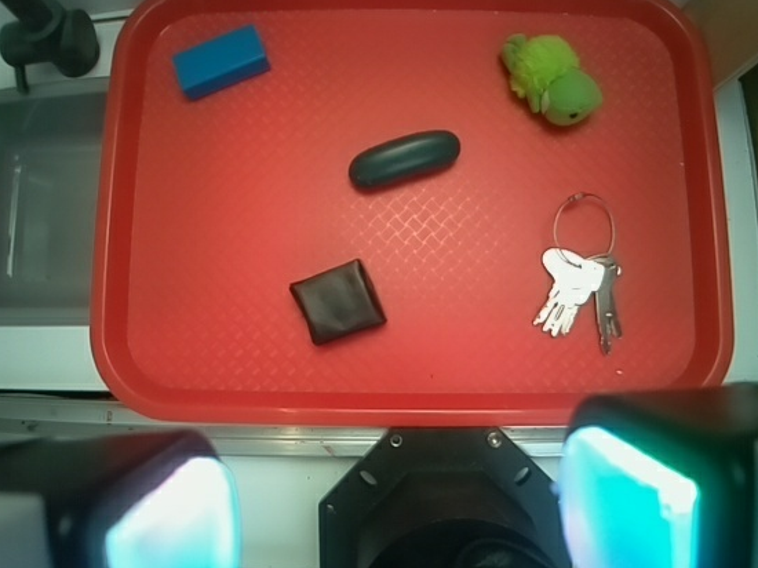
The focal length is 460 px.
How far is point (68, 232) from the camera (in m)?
0.313
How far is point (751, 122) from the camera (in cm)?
31.2
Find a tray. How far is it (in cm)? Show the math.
Pixel: (228, 201)
Opposite edges: (99, 199), (722, 199)
Span in the image = 722 - 99 = 623 px
Real span: about 41.4 cm
Depth = focal length * real span / span in the image = 460 * 41.4 / 623 = 30.6 cm
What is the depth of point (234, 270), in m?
0.299
